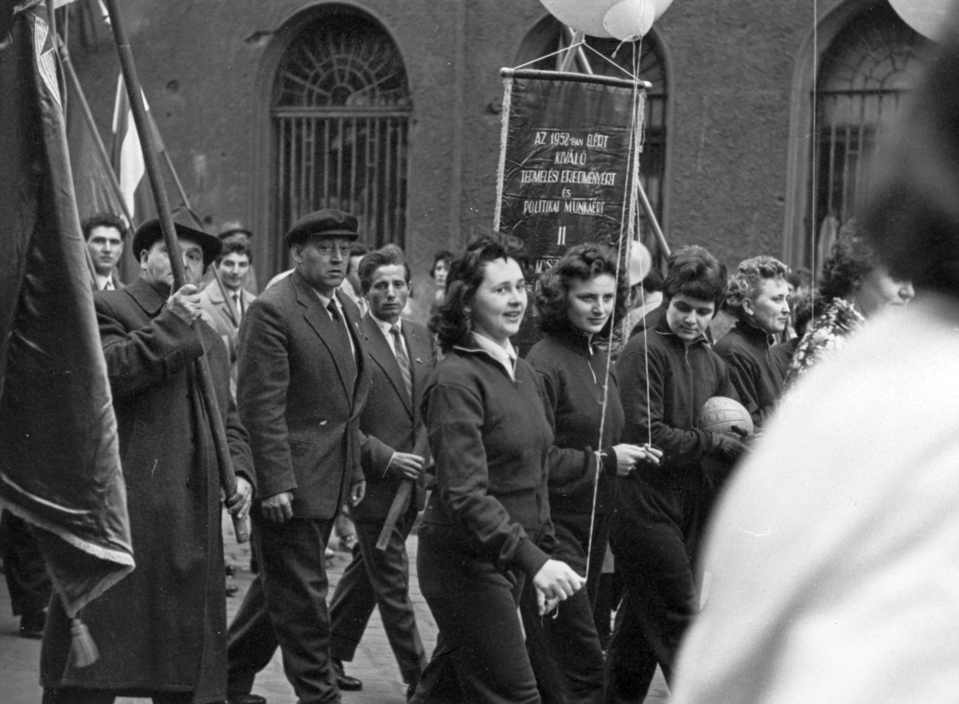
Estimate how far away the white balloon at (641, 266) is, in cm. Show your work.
Opposite edges: (635, 240), (631, 286)
Physical size: about 29.8 cm
Apparent size = sqrt((635 - 631)^2 + (286 - 240)^2) = 46 px
Focal length: about 2580 px
Distance = focal length * physical size / apparent size = 2580 * 29.8 / 46 = 1671.4 cm
